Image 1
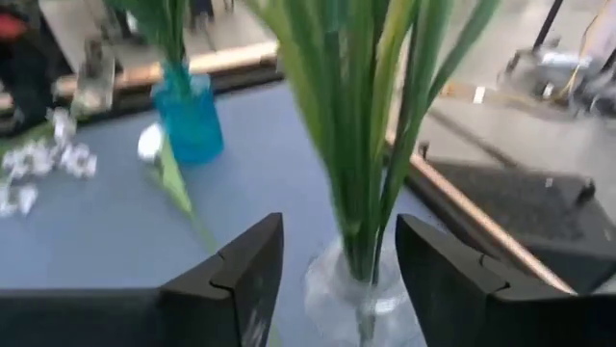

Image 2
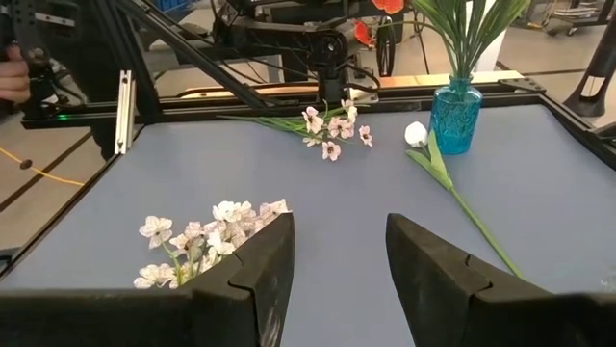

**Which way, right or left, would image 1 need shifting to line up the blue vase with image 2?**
right

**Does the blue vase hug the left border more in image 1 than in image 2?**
yes

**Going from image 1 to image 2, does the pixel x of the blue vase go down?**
no

